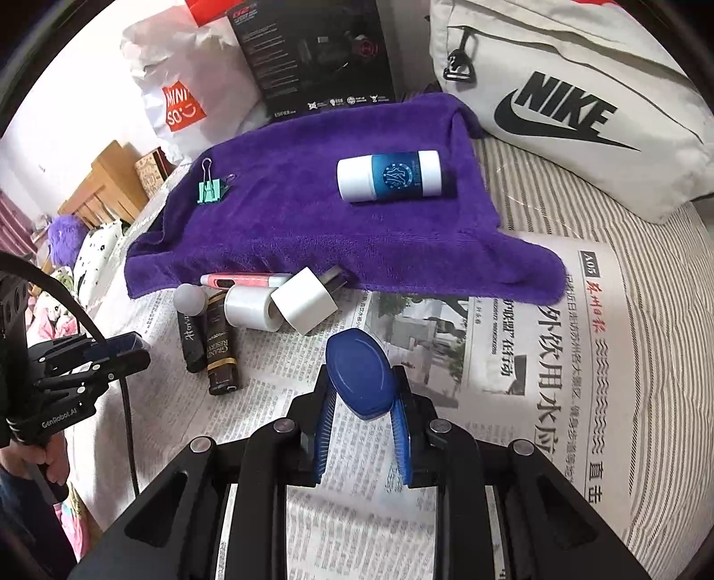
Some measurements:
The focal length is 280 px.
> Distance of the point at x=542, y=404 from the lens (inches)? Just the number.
4.5
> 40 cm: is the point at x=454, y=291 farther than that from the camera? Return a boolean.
False
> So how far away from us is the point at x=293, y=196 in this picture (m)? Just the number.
0.237
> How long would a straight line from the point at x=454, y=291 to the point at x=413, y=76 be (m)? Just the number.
0.400
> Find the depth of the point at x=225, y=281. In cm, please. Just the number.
18.7
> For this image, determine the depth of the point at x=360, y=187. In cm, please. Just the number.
18.7
